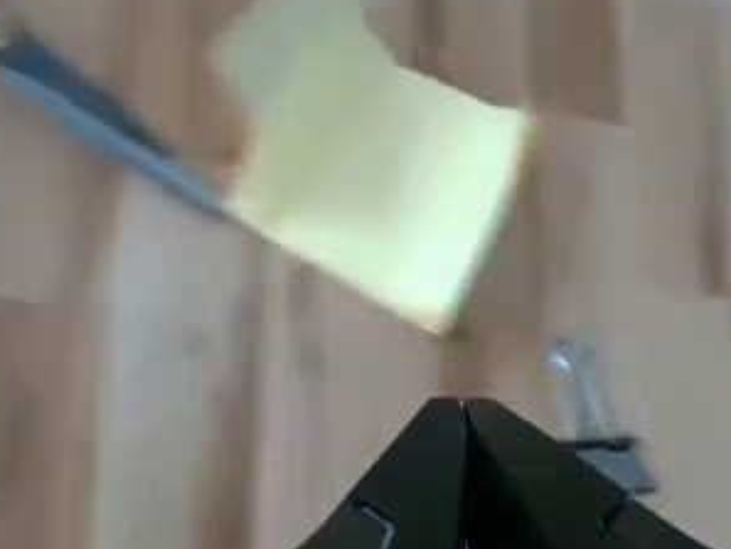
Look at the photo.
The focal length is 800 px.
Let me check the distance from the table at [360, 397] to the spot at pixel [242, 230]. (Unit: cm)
roughly 6.3 centimetres

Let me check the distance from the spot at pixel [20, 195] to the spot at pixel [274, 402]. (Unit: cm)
roughly 9.2 centimetres

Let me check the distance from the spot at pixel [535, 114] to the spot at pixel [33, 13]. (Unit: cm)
roughly 17.0 centimetres

